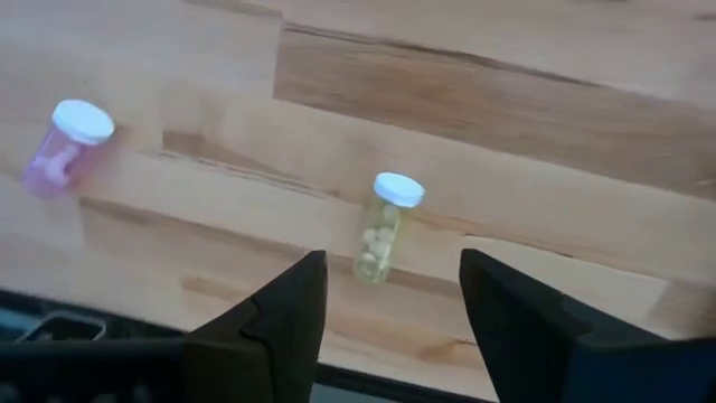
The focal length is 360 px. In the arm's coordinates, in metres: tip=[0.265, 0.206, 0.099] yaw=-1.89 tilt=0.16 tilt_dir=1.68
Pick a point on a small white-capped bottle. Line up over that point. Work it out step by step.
Small white-capped bottle: pixel (398, 190)
Where the gripper would land: (410, 158)
Gap right in the picture ≈ -0.005 m
Gap up in the picture ≈ -0.011 m
Picture right, in the arm's axes = (cos(yaw), sin(yaw)) = (cos(-1.89), sin(-1.89)) = (-0.314, -0.949)
Picture up, in the arm's axes = (-sin(yaw), cos(yaw)) = (0.949, -0.314)
Move = gap right × picture right + gap up × picture up = -0.005 × (-0.314, -0.949) + (-0.011) × (0.949, -0.314) = (-0.009, 0.008) m
Goal = tip + move = (0.265, 0.206) + (-0.009, 0.008) = (0.256, 0.214) m
Length of the move = √((-0.009)² + 0.008²) = 0.012 m
Lined up to begin with (within 0.02 m)? 0.012 < 0.02, so yes
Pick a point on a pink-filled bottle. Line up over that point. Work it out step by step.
Pink-filled bottle: pixel (83, 124)
Where the gripper would land: (410, 158)
Gap right in the picture ≈ -0.177 m
Gap up in the picture ≈ 0.019 m
Picture right, in the arm's axes = (cos(yaw), sin(yaw)) = (cos(-1.89), sin(-1.89)) = (-0.314, -0.949)
Picture up, in the arm's axes = (-sin(yaw), cos(yaw)) = (0.949, -0.314)
Move = gap right × picture right + gap up × picture up = -0.177 × (-0.314, -0.949) + 0.019 × (0.949, -0.314) = (0.074, 0.162) m
Goal = tip + move = (0.265, 0.206) + (0.074, 0.162) = (0.339, 0.368) m
Length of the move = √(0.074² + 0.162²) = 0.178 m
Lined up to begin with (within 0.02 m)? 0.178 ≥ 0.02, so no
